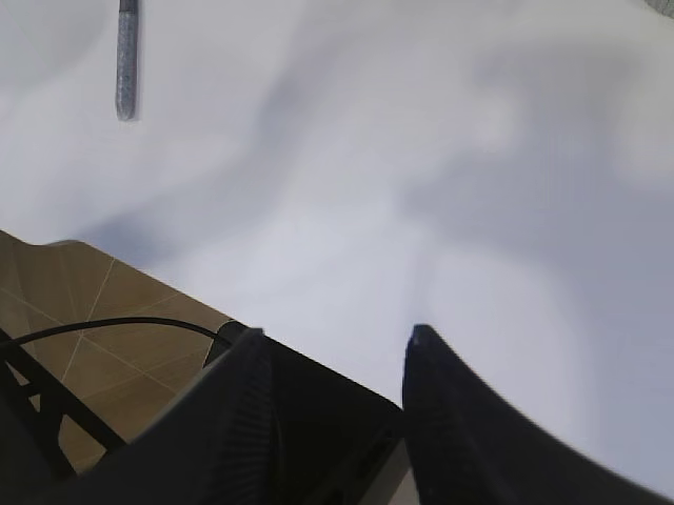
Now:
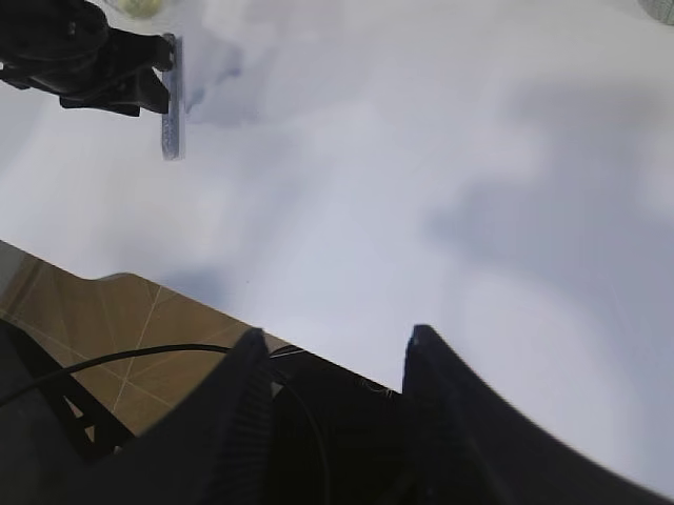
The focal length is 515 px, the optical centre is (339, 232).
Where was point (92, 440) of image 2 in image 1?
[37, 410]
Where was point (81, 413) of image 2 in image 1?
[27, 382]
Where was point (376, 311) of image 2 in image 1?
[340, 297]
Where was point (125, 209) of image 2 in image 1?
[75, 172]
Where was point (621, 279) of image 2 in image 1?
[592, 278]
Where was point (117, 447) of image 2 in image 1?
[67, 418]
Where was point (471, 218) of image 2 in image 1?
[444, 205]
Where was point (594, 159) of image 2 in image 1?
[575, 151]
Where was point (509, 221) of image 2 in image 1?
[482, 211]
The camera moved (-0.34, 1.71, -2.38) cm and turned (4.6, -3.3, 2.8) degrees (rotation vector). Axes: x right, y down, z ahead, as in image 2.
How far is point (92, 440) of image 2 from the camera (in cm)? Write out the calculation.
Match in image 1: (37, 410)
Lens distortion: small
With the camera's turn undone = (37, 410) rotated by (-4.6, 3.3, -2.8) degrees = (77, 465)
Shift in y = 465 - 440 = 25 px
Pixels from centre = 465 - 232 = 233 px
Depth = (focal length * move down - pixels from centre * move ahead) / shift = (515 * 1.71 - 233 * (-2.38)) / 25 = (880.65 - (-554.54)) / 25 = 1435.19 / 25 = 57.4 cm
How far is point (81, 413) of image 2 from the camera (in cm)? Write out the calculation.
Match in image 1: (27, 382)
Lens distortion: small
With the camera's turn undone = (27, 382) rotated by (-4.6, 3.3, -2.8) degrees = (67, 437)
Shift in y = 437 - 413 = 24 px
Pixels from centre = 437 - 232 = 205 px
Depth = (focal length * move down - pixels from centre * move ahead) / shift = (515 * 1.71 - 205 * (-2.38)) / 24 = (880.65 - (-487.9)) / 24 = 1368.55 / 24 = 57.0 cm
